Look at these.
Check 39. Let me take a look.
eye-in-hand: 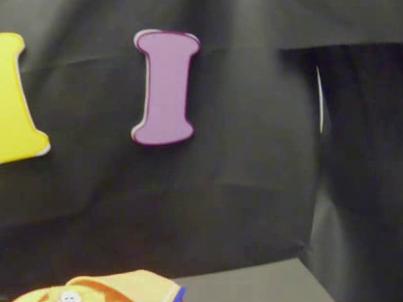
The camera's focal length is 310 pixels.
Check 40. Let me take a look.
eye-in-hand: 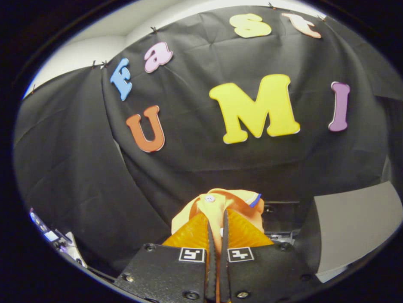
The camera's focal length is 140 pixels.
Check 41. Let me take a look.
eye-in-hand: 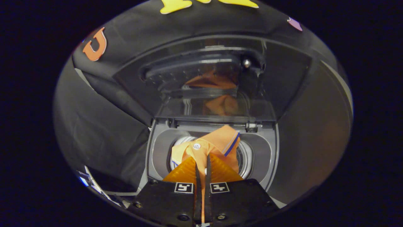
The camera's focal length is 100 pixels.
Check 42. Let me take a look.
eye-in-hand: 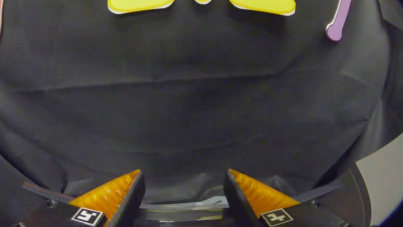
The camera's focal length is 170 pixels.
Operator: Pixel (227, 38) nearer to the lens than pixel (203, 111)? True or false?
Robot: True.
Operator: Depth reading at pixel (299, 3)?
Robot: 255 mm.
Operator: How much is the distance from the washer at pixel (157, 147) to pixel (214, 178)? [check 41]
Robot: 237 mm.
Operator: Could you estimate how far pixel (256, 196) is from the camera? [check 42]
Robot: 107 mm.
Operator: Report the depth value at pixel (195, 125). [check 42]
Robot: 476 mm.
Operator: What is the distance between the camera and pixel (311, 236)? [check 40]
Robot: 225 mm.
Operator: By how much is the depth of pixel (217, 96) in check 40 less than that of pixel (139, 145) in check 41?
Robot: 430 mm.
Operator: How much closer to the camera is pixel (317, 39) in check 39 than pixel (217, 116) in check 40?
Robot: 97 mm.
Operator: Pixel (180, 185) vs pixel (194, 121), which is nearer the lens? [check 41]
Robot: Pixel (180, 185).
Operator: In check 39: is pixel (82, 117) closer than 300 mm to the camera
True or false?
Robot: False.
